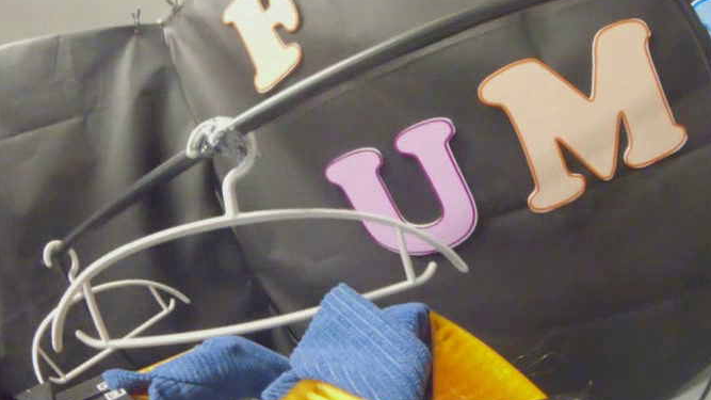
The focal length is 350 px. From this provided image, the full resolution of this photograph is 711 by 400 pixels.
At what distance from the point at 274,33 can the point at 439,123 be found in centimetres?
46.3

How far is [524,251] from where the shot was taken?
614mm

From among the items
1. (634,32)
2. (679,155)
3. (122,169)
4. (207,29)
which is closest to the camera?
(634,32)

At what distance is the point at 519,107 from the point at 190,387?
1.998 feet

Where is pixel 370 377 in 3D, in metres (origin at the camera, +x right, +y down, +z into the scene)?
(0.002, 0.063, 0.093)

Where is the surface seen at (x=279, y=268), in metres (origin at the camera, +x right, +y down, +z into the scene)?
(-0.201, 0.203, 0.862)

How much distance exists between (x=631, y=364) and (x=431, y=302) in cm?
60.4

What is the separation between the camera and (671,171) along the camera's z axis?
0.43 m

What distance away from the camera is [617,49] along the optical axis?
1.314 ft

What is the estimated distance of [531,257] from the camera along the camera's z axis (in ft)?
2.01

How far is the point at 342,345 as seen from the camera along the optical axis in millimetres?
110

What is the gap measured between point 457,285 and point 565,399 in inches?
26.36

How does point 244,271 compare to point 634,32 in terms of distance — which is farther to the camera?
point 244,271

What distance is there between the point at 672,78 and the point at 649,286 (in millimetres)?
501

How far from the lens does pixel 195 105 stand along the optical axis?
854mm

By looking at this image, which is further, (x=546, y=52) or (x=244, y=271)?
(x=244, y=271)

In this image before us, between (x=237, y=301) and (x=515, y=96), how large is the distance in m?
0.82

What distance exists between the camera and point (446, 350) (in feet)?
0.36

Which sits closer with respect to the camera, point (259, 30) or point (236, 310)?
point (259, 30)

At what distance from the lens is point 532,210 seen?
585 millimetres

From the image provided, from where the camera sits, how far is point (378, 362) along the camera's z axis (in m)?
0.10

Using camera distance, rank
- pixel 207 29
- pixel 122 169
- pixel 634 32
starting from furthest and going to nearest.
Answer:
pixel 207 29 > pixel 122 169 > pixel 634 32

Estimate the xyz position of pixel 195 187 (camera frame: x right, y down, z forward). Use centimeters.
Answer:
(-39.9, -2.8, 77.7)
